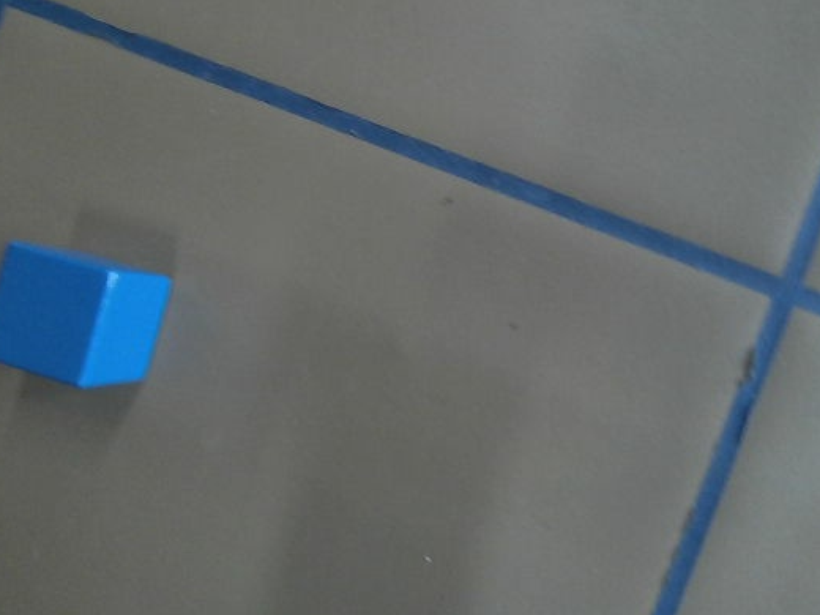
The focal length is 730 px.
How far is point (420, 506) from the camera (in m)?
0.34
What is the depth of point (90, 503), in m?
0.35
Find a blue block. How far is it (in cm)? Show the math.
Position in the image: (76, 317)
Edge pixels: (57, 379), (91, 256)
Size in the image = √((91 − 57)² + (379 − 256)²) = 128 px
True size ≈ 5.4 cm
Depth = focal length × true size / size in the image = 730 × 5.4 / 128 = 30.8 cm
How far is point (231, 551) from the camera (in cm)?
34.6
